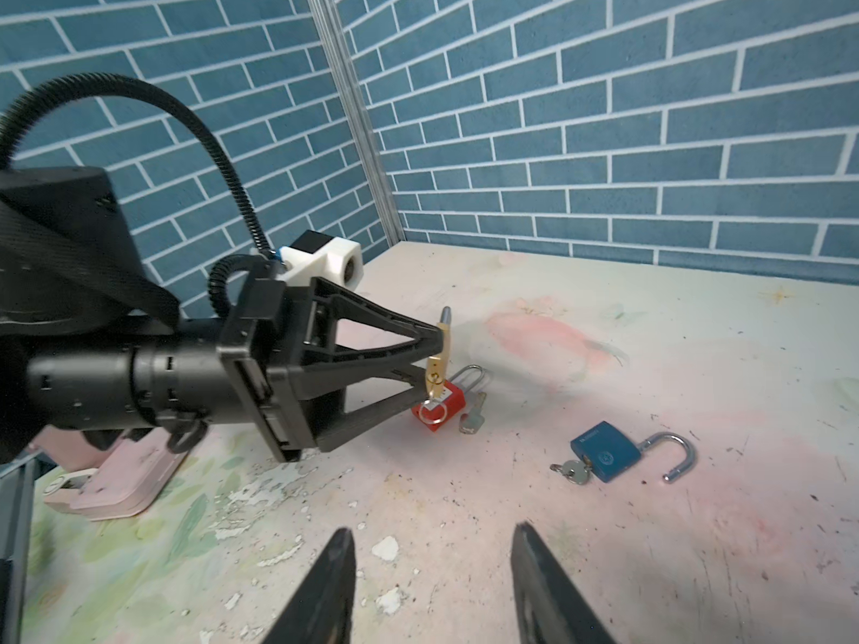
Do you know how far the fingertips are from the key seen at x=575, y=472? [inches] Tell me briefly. 9.0 inches from the fingertips.
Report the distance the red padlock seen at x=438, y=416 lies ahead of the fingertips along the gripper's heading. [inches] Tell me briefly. 9.0 inches along the approach axis.
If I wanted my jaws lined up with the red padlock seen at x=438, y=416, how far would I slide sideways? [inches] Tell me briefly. Estimate: 0.6 inches to the right.
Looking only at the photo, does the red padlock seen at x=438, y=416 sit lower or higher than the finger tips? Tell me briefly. The red padlock seen at x=438, y=416 is higher in the photo.
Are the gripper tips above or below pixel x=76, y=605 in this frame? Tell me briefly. In the frame, the gripper tips are above pixel x=76, y=605.
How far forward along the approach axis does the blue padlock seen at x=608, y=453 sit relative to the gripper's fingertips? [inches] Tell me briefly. Still 5.9 inches.
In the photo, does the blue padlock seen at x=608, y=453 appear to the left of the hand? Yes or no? no
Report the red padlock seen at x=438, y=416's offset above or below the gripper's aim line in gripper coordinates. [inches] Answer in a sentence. The up/down offset of the red padlock seen at x=438, y=416 from the tool axis, in the gripper's frame, is 5.6 inches down.
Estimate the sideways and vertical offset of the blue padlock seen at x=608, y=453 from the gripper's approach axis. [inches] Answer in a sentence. Go 5.6 inches to the right and 4.5 inches down.
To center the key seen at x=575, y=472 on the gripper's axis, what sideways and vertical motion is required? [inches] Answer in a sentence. In gripper coordinates, pointing the fingers straight at the key seen at x=575, y=472 calls for a shift of 4.6 inches to the right and 5.1 inches down.
